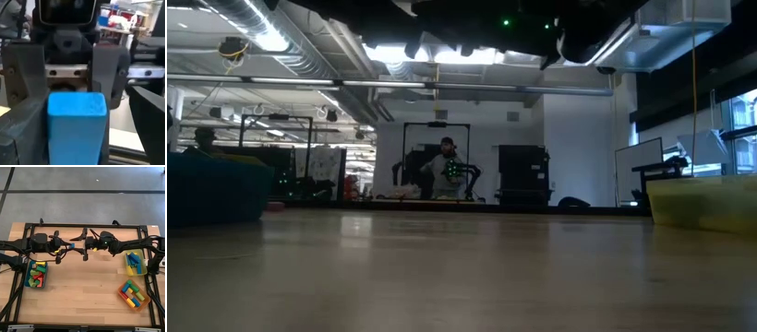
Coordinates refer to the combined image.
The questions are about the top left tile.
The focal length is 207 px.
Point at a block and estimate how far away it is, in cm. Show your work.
Location: (77, 131)
Endpoints: (48, 135), (103, 135)
Apparent span = 103 − 48 = 55 px
Actual span ≈ 2.4 cm
Depth = focal length × actual span / apparent span = 207 × 2.4 / 55 = 9.0 cm
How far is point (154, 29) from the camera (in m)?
3.29
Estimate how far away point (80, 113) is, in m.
0.08
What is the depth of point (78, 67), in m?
0.17
